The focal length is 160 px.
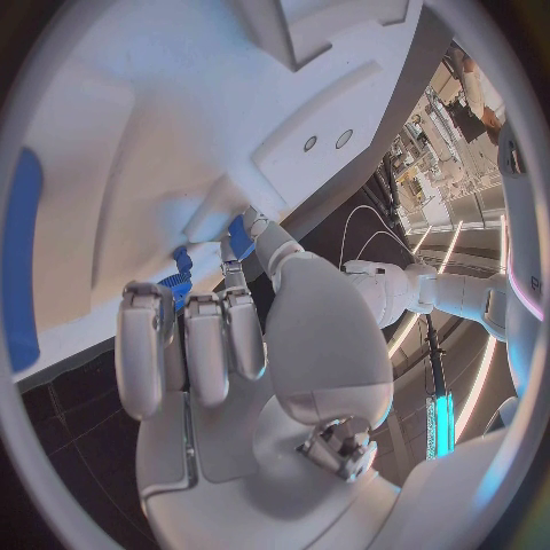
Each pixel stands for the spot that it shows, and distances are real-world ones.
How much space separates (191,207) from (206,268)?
0.121m

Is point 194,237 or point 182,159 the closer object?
point 182,159

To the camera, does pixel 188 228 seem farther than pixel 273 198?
No

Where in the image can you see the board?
(138, 148)

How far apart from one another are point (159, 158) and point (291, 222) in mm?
274

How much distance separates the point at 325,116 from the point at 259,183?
0.222 ft

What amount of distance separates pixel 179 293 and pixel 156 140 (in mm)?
140

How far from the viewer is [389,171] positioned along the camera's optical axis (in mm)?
479

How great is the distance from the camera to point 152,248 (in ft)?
0.305

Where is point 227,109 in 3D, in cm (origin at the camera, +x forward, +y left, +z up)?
(5.3, 1.9, 6.0)

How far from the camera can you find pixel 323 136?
0.101 metres

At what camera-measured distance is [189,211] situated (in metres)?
0.094

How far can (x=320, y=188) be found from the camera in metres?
0.231

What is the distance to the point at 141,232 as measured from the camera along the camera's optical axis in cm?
7.4

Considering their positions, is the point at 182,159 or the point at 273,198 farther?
the point at 273,198

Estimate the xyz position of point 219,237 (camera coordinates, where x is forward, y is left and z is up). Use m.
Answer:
(0.139, 0.047, 0.027)

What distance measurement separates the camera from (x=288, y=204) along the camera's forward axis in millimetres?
185

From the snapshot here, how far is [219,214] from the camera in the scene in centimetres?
11.2
